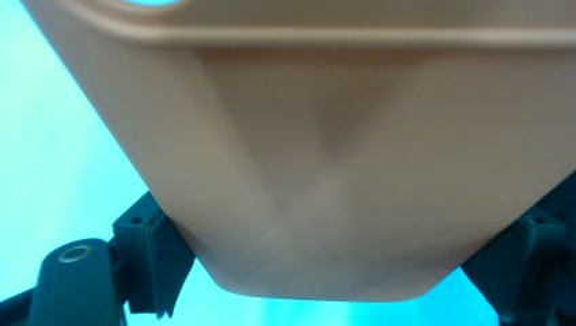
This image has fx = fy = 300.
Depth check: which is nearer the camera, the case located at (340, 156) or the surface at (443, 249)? Between the case located at (340, 156) and the surface at (443, 249), the one that comes first in depth is the case located at (340, 156).
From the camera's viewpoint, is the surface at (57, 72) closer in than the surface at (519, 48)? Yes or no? no
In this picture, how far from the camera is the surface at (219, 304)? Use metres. The picture puts the surface at (219, 304) at a depth of 0.161 m.
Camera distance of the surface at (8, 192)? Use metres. Relative to the camera, the surface at (8, 192) sits at a depth of 0.191 m.
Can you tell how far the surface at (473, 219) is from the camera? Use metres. Relative to the camera, the surface at (473, 219) sits at a depth of 0.063 m.
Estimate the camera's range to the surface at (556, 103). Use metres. The picture puts the surface at (556, 103) at a depth of 0.040 m.
